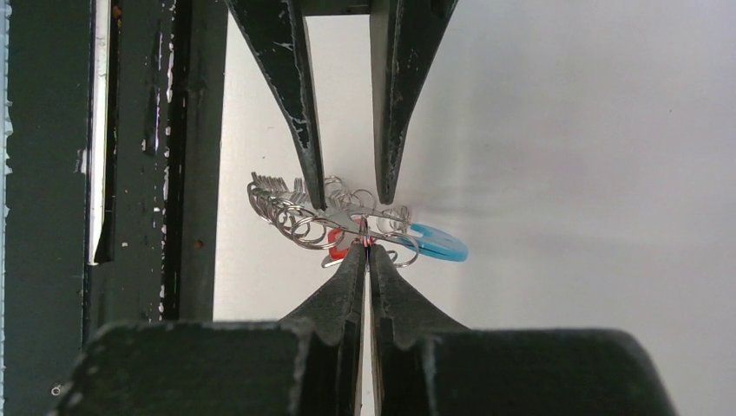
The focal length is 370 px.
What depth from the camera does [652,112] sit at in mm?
351

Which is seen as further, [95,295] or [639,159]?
[639,159]

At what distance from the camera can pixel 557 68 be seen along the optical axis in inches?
13.35

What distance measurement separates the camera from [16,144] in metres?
0.291

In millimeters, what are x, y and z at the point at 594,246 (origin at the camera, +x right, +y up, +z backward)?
(213, -36, -353)

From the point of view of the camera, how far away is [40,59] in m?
0.289

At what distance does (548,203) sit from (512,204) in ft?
0.118

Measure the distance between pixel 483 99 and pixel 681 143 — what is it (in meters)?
0.204

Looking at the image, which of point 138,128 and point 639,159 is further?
point 639,159

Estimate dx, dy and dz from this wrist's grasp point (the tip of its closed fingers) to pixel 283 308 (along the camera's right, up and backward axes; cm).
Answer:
(-7.5, -7.0, -17.5)

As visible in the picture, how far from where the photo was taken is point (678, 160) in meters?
0.357

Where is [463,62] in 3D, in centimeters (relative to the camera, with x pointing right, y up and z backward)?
(8.1, 12.9, -32.9)

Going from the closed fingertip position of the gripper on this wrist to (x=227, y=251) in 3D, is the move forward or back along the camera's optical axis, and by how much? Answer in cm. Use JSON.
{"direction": "forward", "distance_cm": 16.7}

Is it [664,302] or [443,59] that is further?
[664,302]

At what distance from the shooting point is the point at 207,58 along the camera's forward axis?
12.32 inches

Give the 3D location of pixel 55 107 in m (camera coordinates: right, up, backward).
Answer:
(-0.250, 0.080, -0.292)

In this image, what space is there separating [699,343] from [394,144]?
0.430 m

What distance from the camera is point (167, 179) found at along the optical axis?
0.307m

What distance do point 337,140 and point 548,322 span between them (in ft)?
0.854

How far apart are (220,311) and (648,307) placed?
405 millimetres

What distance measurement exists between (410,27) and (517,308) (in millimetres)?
310

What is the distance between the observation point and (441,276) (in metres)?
0.338

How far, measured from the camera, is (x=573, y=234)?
1.148ft

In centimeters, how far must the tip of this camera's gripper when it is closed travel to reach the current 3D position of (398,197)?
18.4

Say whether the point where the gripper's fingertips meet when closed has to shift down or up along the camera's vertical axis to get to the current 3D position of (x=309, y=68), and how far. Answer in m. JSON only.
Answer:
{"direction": "up", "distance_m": 0.060}
